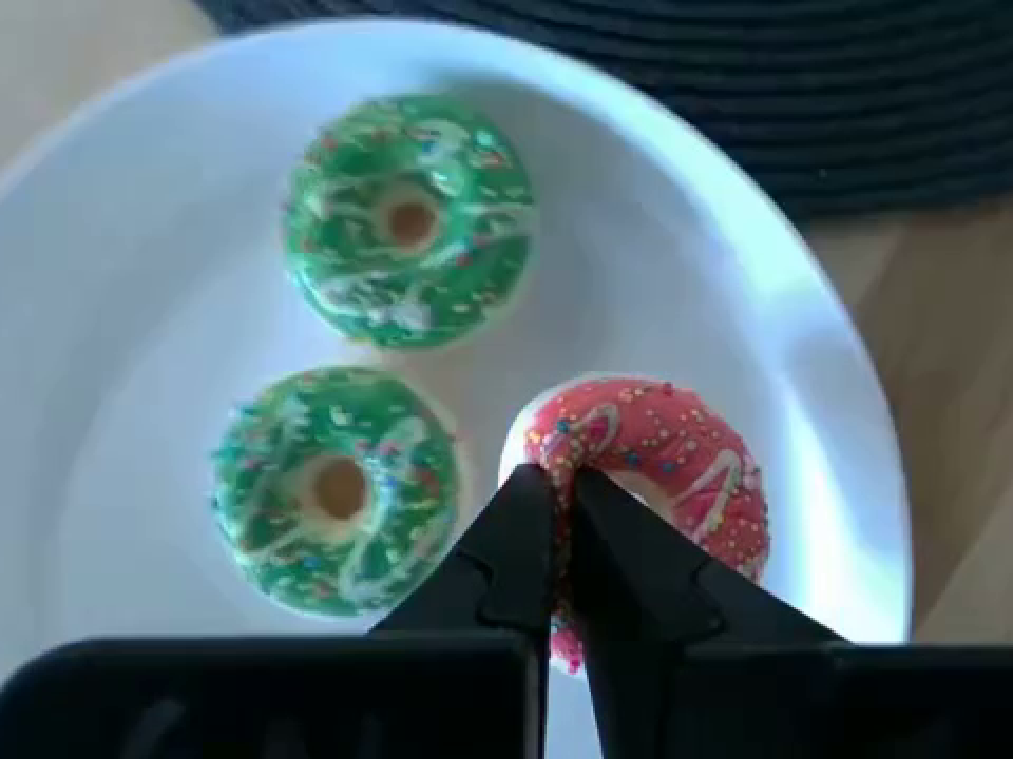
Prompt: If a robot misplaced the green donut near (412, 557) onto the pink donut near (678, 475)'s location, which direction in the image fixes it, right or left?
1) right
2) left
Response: 2) left

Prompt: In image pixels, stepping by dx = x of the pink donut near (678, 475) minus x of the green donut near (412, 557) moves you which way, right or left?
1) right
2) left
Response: 1) right

